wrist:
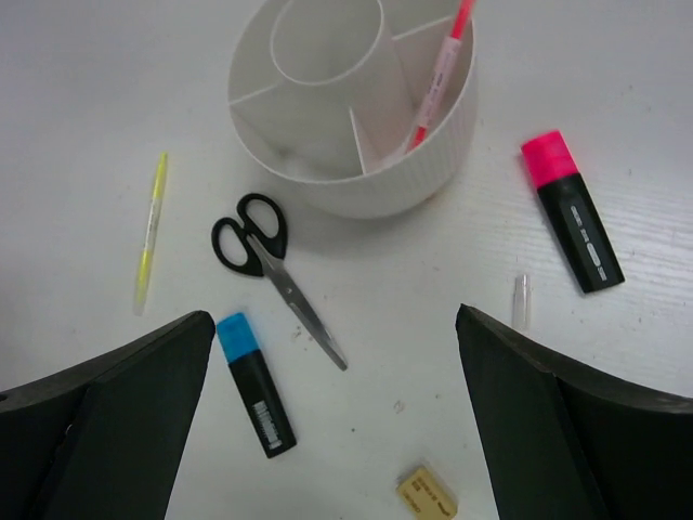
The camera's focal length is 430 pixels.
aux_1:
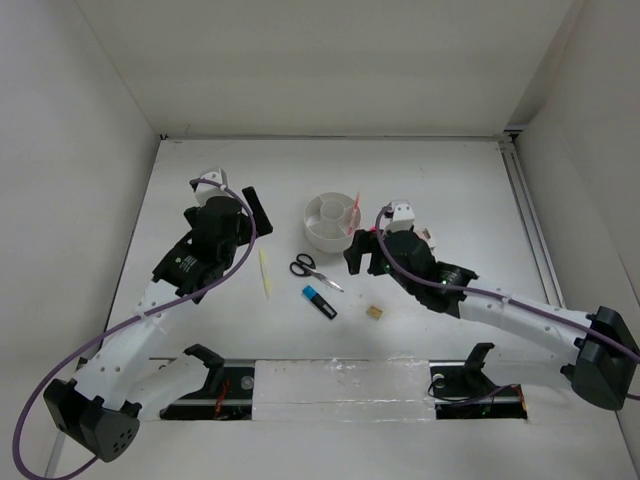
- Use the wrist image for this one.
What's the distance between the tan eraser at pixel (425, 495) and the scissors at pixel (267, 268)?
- 18.9cm
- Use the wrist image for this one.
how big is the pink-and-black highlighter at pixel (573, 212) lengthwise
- 10.4cm
